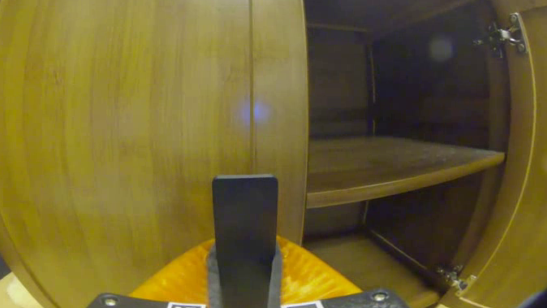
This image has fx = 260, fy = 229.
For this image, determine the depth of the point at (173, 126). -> 5.6 inches
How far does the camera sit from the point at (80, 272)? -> 5.9 inches
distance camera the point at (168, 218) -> 6.0 inches
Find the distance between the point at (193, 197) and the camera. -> 6.0 inches
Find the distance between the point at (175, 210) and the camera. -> 6.0 inches
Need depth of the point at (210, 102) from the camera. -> 5.6 inches
